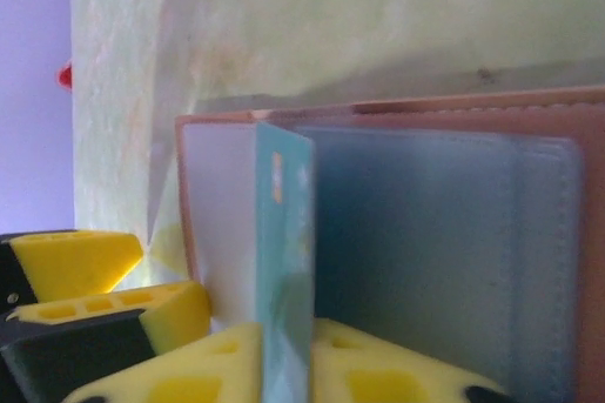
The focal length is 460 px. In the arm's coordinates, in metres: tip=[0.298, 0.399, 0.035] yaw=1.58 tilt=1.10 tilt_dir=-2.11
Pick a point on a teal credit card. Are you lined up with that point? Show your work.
Teal credit card: pixel (284, 303)
Going straight down, the gripper lands at: (284, 342)
Gap right in the picture ≈ 0.001 m
Gap up in the picture ≈ 0.008 m
Picture right, in the arm's axes = (cos(yaw), sin(yaw)) = (cos(1.58), sin(1.58)) = (-0.009, 1.000)
Picture up, in the arm's axes = (-sin(yaw), cos(yaw)) = (-1.000, -0.009)
Move = gap right × picture right + gap up × picture up = 0.001 × (-0.009, 1.000) + 0.008 × (-1.000, -0.009) = (-0.008, 0.001) m
New position = tip + move = (0.298, 0.399) + (-0.008, 0.001) = (0.290, 0.400) m
Length of the move = √((-0.008)² + 0.001²) = 0.008 m
Lined up (within 0.02 m)? 0.008 < 0.02, so yes
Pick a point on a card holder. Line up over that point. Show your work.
Card holder: pixel (449, 229)
Going straight down, the gripper lands at: (284, 342)
Gap right in the picture ≈ 0.031 m
Gap up in the picture ≈ 0.025 m
Picture right, in the arm's axes = (cos(yaw), sin(yaw)) = (cos(1.58), sin(1.58)) = (-0.009, 1.000)
Picture up, in the arm's axes = (-sin(yaw), cos(yaw)) = (-1.000, -0.009)
Move = gap right × picture right + gap up × picture up = 0.031 × (-0.009, 1.000) + 0.025 × (-1.000, -0.009) = (-0.025, 0.031) m
New position = tip + move = (0.298, 0.399) + (-0.025, 0.031) = (0.273, 0.430) m
Length of the move = √((-0.025)² + 0.031²) = 0.040 m
Already lined up (within 0.02 m)? 0.040 ≥ 0.02, so no
